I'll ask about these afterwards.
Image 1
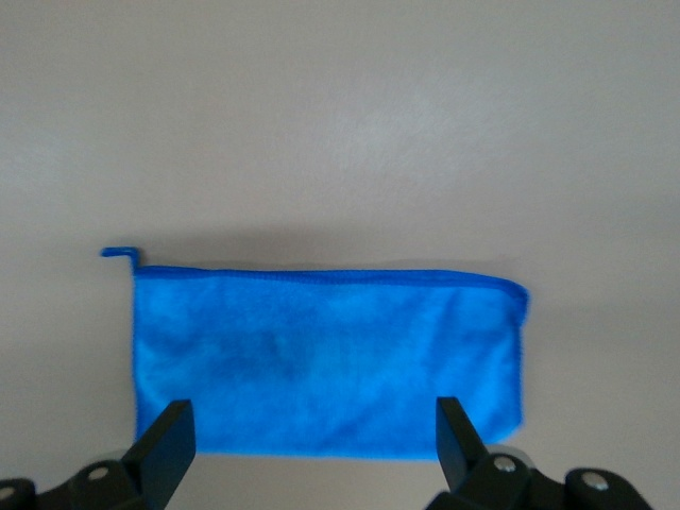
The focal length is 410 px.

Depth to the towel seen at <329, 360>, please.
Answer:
Somewhere near 11.8 inches.
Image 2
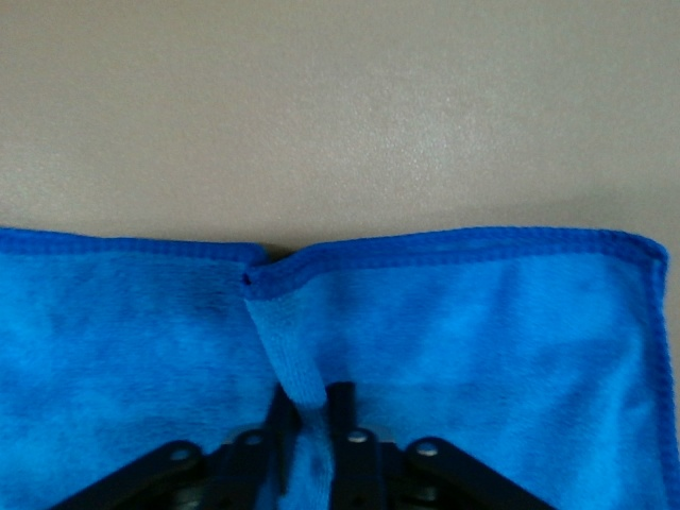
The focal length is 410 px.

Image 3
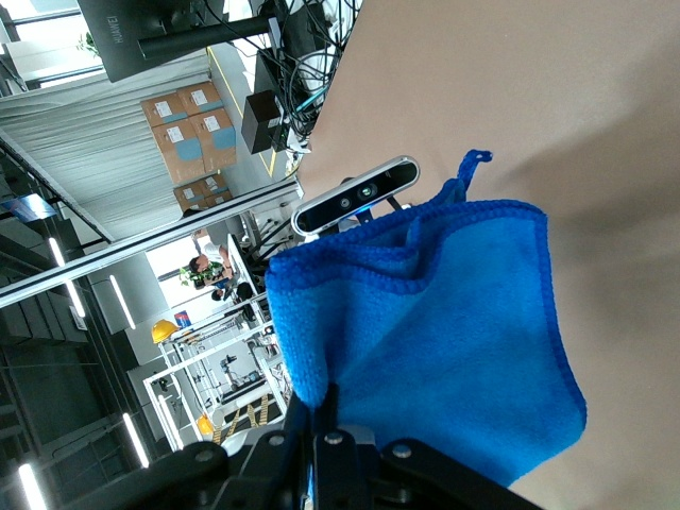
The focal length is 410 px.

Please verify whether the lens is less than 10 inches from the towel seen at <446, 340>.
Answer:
yes
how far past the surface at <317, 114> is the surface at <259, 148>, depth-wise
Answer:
Depth difference is 9.3 inches.
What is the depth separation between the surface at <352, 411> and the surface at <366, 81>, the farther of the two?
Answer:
22.5 inches.
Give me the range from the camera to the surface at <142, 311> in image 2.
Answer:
Depth: 5.5 inches.
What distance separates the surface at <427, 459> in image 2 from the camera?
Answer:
It's roughly 4.1 inches from the lens.
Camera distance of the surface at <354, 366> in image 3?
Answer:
6.4 inches or so.
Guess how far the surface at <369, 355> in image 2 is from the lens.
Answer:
It's 5.6 inches away.
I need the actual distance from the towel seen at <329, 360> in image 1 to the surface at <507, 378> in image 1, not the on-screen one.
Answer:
About 5.1 inches apart.
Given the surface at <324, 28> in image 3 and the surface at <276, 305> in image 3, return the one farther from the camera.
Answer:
It would be the surface at <324, 28> in image 3.
